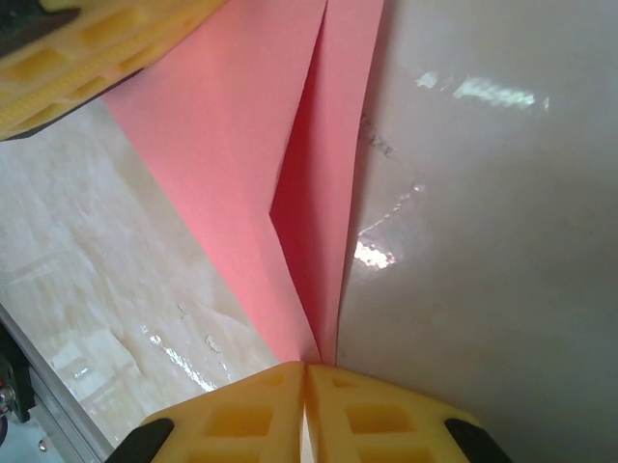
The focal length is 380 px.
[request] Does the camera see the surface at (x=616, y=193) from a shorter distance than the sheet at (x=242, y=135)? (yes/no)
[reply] Yes.
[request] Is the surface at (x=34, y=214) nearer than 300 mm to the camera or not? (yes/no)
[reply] Yes.
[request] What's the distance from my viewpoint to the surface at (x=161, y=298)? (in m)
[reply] About 0.126 m.
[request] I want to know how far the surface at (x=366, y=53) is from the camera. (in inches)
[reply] About 2.4 in.
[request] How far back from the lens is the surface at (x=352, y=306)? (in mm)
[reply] About 78 mm.
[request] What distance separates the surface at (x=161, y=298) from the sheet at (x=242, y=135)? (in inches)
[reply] About 2.7 in.
